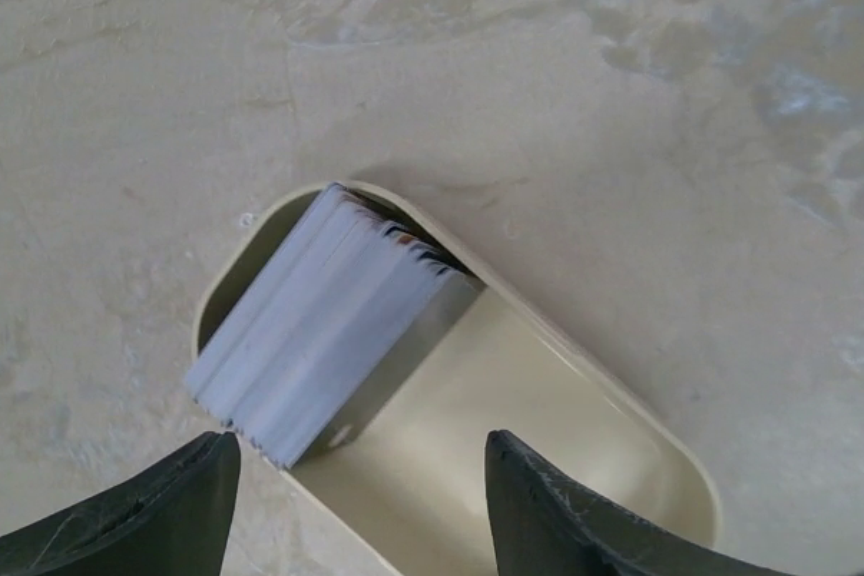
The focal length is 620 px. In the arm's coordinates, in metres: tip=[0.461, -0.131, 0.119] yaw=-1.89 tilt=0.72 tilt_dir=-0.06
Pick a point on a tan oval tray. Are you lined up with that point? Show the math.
Tan oval tray: at (506, 377)
Spot straight below the gripper: (425, 370)
Gap right in the image: about 0.032 m
Gap up in the image: about -0.002 m
Image right, in the arm's axes = (cos(yaw), sin(yaw)) = (cos(-1.89), sin(-1.89)) = (-0.314, -0.949)
Image up, in the arm's axes = (-sin(yaw), cos(yaw)) = (0.949, -0.314)
Move = gap right * image right + gap up * image up = 0.032 * (-0.314, -0.949) + (-0.002) * (0.949, -0.314) = (-0.012, -0.030) m
New position = tip + move = (0.461, -0.131) + (-0.012, -0.030) = (0.449, -0.161) m
Length of the move = sqrt((-0.012)^2 + (-0.030)^2) = 0.032 m
Lined up (within 0.02 m)? 0.032 >= 0.02, so no
